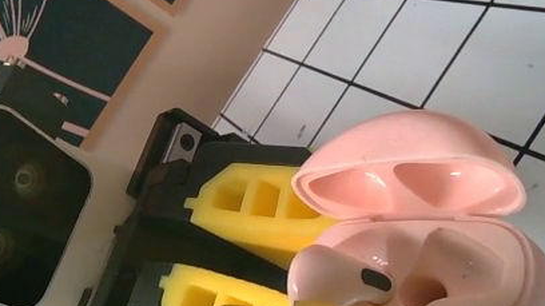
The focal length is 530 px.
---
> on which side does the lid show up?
Right
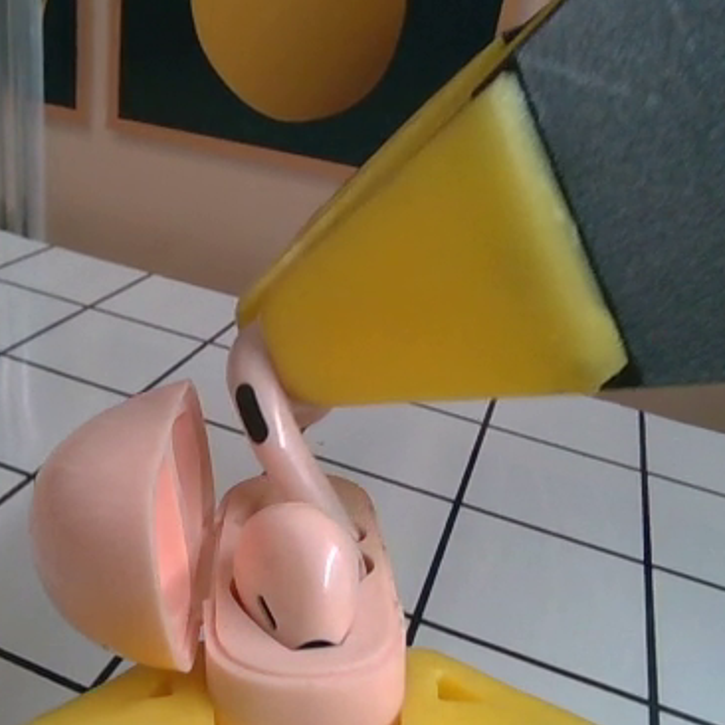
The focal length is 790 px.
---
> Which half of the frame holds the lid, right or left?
Left
